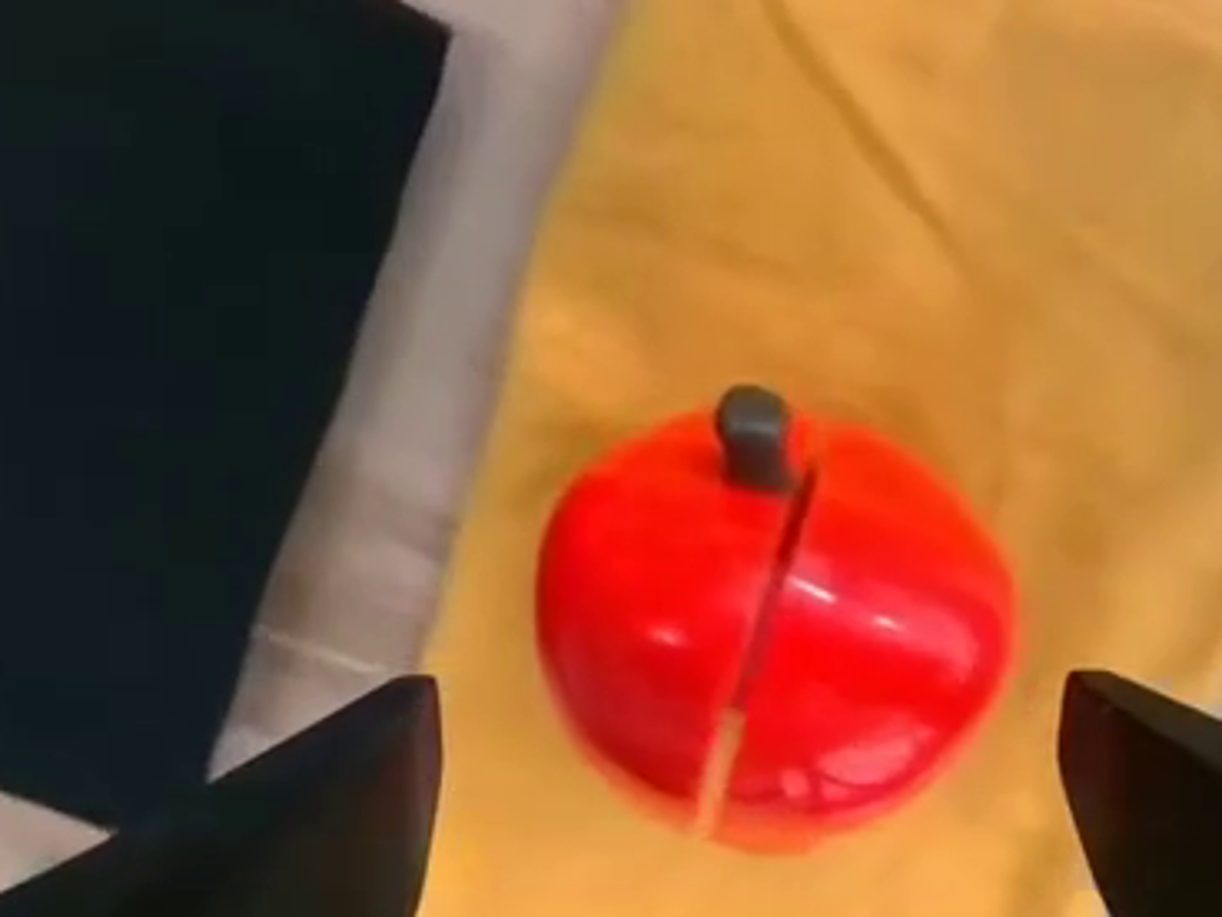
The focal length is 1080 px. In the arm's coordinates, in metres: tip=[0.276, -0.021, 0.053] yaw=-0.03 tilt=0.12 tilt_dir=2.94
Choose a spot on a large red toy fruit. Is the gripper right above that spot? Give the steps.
Large red toy fruit: pixel (778, 609)
Spot straight below the gripper: (767, 669)
Gap right in the picture ≈ 0.001 m
Gap up in the picture ≈ 0.007 m
Picture right, in the arm's axes = (cos(yaw), sin(yaw)) = (cos(-0.03), sin(-0.03)) = (1.000, -0.030)
Picture up, in the arm's axes = (-sin(yaw), cos(yaw)) = (0.030, 1.000)
Move = gap right * picture right + gap up * picture up = 0.001 * (1.000, -0.030) + 0.007 * (0.030, 1.000) = (0.001, 0.007) m
Goal = tip + move = (0.276, -0.021) + (0.001, 0.007) = (0.277, -0.014) m
Length of the move = sqrt(0.001^2 + 0.007^2) = 0.007 m
Lined up (within 0.02 m)? 0.007 < 0.02, so yes
